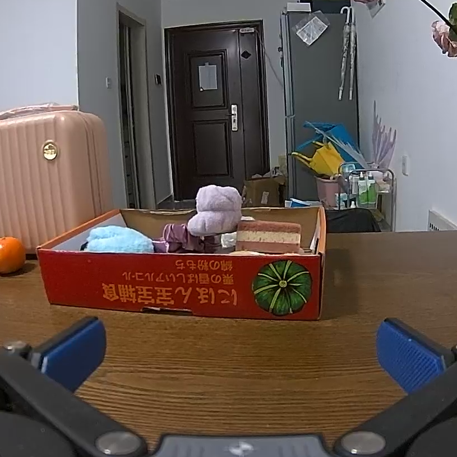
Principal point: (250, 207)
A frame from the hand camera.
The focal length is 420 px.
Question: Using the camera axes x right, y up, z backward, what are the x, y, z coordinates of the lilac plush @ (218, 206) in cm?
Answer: -2.6, 1.7, -44.0

